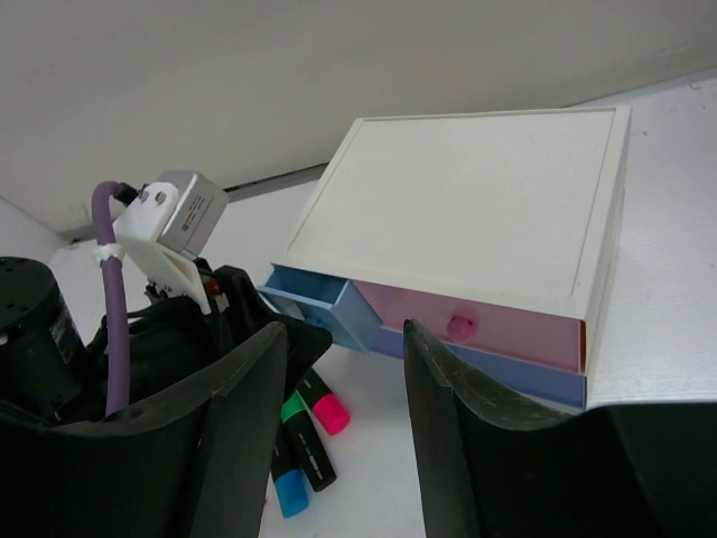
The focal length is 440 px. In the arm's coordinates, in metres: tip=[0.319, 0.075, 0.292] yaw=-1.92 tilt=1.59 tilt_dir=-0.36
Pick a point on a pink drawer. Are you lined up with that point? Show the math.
Pink drawer: at (533, 336)
Going straight down, the gripper lands at: (436, 439)
Offset right in the picture ≈ 0.061 m
Offset up in the picture ≈ 0.065 m
Picture right, in the arm's axes = (cos(yaw), sin(yaw)) = (cos(-1.92), sin(-1.92)) = (-0.342, -0.940)
Picture up, in the arm's axes = (-sin(yaw), cos(yaw)) = (0.940, -0.342)
Move = offset right * picture right + offset up * picture up = 0.061 * (-0.342, -0.940) + 0.065 * (0.940, -0.342) = (0.040, -0.080) m
New position = tip + move = (0.319, 0.075) + (0.040, -0.080) = (0.359, -0.005) m
Distance to move = sqrt(0.040^2 + (-0.080)^2) = 0.089 m
Lined up (within 0.02 m)? 0.089 >= 0.02, so no
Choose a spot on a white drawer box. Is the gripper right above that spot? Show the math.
White drawer box: at (472, 224)
Going straight down, the gripper lands at: (436, 439)
Offset right in the picture ≈ 0.042 m
Offset up in the picture ≈ 0.135 m
Picture right, in the arm's axes = (cos(yaw), sin(yaw)) = (cos(-1.92), sin(-1.92)) = (-0.342, -0.940)
Picture up, in the arm's axes = (-sin(yaw), cos(yaw)) = (0.940, -0.342)
Move = offset right * picture right + offset up * picture up = 0.042 * (-0.342, -0.940) + 0.135 * (0.940, -0.342) = (0.113, -0.086) m
New position = tip + move = (0.319, 0.075) + (0.113, -0.086) = (0.432, -0.011) m
Distance to move = sqrt(0.113^2 + (-0.086)^2) = 0.142 m
Lined up (within 0.02 m)? 0.142 >= 0.02, so no
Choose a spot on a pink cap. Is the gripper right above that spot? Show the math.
Pink cap: at (329, 411)
Going straight down, the gripper lands at: (436, 439)
Offset right in the picture ≈ -0.132 m
Offset up in the picture ≈ 0.091 m
Picture right, in the arm's axes = (cos(yaw), sin(yaw)) = (cos(-1.92), sin(-1.92)) = (-0.342, -0.940)
Picture up, in the arm's axes = (-sin(yaw), cos(yaw)) = (0.940, -0.342)
Move = offset right * picture right + offset up * picture up = -0.132 * (-0.342, -0.940) + 0.091 * (0.940, -0.342) = (0.131, 0.093) m
New position = tip + move = (0.319, 0.075) + (0.131, 0.093) = (0.450, 0.168) m
Distance to move = sqrt(0.131^2 + 0.093^2) = 0.161 m
Lined up (within 0.02 m)? 0.161 >= 0.02, so no
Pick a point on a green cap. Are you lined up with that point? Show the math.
Green cap: at (297, 408)
Going straight down, the gripper lands at: (436, 439)
Offset right in the picture ≈ -0.168 m
Offset up in the picture ≈ 0.103 m
Picture right, in the arm's axes = (cos(yaw), sin(yaw)) = (cos(-1.92), sin(-1.92)) = (-0.342, -0.940)
Picture up, in the arm's axes = (-sin(yaw), cos(yaw)) = (0.940, -0.342)
Move = offset right * picture right + offset up * picture up = -0.168 * (-0.342, -0.940) + 0.103 * (0.940, -0.342) = (0.154, 0.123) m
New position = tip + move = (0.319, 0.075) + (0.154, 0.123) = (0.473, 0.198) m
Distance to move = sqrt(0.154^2 + 0.123^2) = 0.197 m
Lined up (within 0.02 m)? 0.197 >= 0.02, so no
